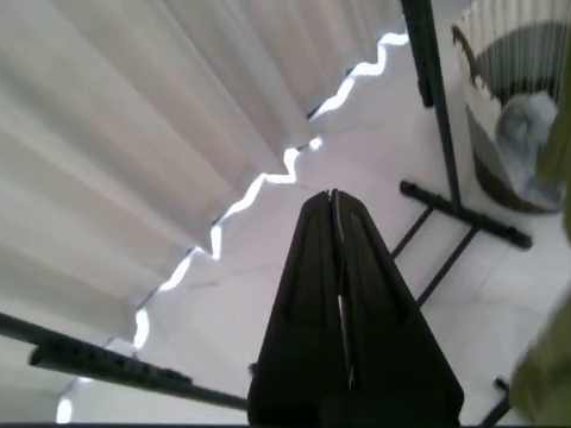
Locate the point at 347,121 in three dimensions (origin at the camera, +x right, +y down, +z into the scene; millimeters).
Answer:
(245, -358, 1504)

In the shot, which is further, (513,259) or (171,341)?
(171,341)

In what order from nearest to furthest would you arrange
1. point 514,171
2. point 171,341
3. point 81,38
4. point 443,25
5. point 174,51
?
1. point 514,171
2. point 81,38
3. point 174,51
4. point 171,341
5. point 443,25

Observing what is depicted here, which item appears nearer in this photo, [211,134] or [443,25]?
[211,134]

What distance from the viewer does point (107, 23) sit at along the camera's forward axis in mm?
969

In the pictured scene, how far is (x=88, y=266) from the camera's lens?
1237 millimetres

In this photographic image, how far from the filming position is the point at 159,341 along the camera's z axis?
1331mm

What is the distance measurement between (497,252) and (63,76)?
119.6cm

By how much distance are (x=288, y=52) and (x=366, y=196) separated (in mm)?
577

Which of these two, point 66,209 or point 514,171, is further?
point 66,209

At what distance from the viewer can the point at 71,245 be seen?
1165 millimetres

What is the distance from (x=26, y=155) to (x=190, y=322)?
69.7cm

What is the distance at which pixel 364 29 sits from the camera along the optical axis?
1.488m

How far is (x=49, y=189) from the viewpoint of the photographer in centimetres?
105.2

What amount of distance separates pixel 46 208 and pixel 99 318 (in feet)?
1.354

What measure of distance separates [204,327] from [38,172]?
26.18 inches

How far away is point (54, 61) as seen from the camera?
933mm

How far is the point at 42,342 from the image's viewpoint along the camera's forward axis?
458 mm

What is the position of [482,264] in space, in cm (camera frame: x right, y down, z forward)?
(52.5, 13.5, 101.1)

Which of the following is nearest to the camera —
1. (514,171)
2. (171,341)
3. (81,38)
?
(514,171)

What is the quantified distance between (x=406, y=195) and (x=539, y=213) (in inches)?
14.36

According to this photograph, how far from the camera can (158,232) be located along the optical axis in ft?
4.391

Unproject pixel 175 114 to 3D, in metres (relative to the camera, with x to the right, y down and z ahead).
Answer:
(-0.334, -0.302, 1.190)
